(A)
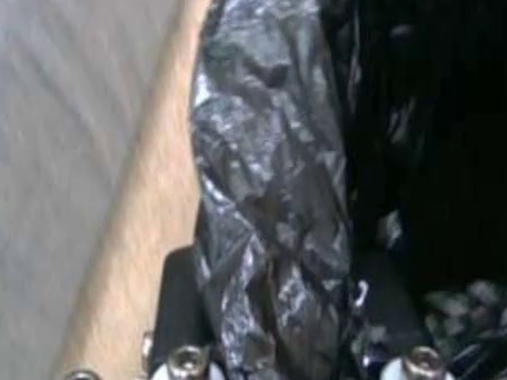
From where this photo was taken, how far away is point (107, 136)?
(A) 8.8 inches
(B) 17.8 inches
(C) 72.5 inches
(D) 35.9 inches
B
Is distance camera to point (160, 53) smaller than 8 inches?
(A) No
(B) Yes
A
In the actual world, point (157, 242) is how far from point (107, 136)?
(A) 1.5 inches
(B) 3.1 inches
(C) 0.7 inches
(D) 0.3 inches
B
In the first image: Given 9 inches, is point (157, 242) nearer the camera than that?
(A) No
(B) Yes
A
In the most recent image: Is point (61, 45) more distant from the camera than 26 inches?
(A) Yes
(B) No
B
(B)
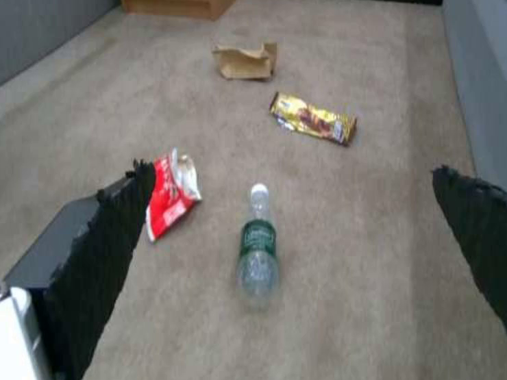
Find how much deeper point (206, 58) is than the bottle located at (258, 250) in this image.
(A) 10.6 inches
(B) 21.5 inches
B
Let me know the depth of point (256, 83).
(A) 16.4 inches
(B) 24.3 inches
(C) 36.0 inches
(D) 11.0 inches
C
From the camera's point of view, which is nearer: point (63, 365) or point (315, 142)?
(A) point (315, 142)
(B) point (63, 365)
B
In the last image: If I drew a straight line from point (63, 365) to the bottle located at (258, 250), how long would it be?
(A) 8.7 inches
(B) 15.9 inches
B
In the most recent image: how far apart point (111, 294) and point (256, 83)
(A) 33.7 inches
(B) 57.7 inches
A
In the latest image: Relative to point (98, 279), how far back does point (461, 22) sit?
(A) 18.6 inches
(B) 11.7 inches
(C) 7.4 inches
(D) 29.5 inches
D
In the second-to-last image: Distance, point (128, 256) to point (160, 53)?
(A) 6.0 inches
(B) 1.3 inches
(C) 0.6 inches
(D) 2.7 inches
A
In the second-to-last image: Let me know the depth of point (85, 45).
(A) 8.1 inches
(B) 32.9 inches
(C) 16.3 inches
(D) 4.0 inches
C
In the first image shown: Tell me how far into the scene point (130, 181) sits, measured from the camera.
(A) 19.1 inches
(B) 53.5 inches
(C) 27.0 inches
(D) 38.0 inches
A
